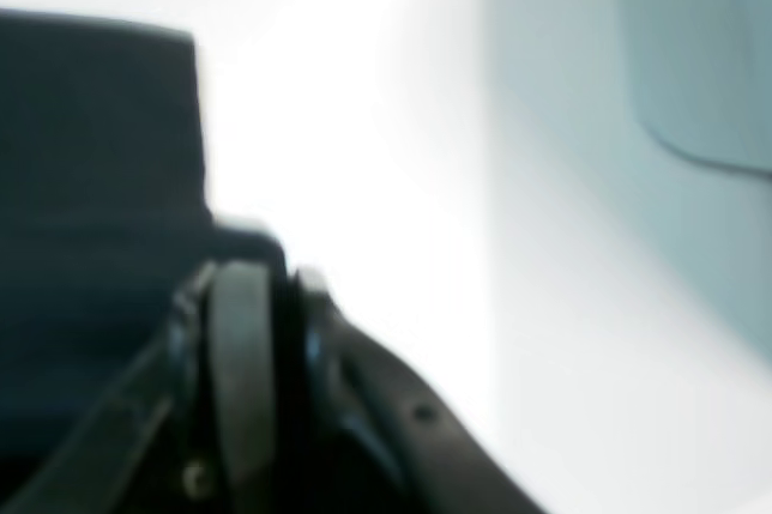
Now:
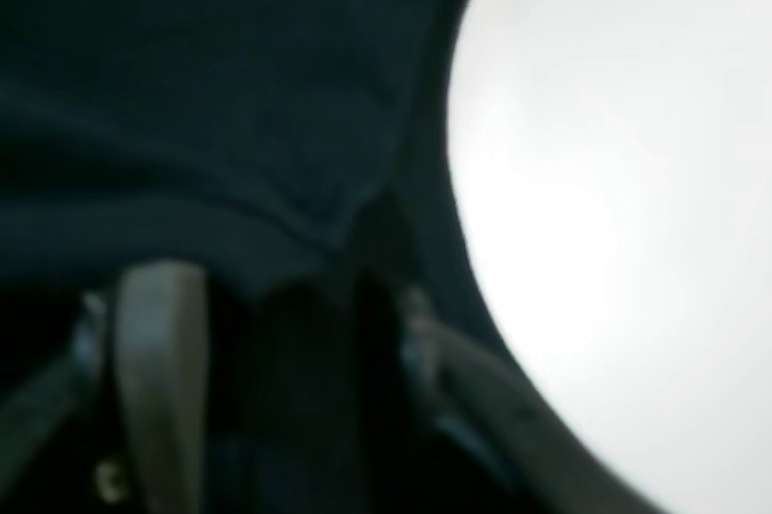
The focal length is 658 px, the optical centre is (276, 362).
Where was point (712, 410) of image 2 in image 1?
out of view
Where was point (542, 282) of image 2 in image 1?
out of view
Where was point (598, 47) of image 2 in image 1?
out of view
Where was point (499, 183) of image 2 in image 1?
out of view
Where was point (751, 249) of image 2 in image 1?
out of view
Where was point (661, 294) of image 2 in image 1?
out of view
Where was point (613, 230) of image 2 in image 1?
out of view
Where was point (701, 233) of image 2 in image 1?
out of view
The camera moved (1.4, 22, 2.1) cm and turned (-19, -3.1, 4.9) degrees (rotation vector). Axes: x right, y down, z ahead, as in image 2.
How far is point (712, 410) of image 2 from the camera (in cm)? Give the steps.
In image 1: out of view, so can't triangulate
Depth ≈ 17.6 cm
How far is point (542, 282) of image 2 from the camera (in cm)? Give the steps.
In image 1: out of view, so can't triangulate
Depth ≈ 17.2 cm
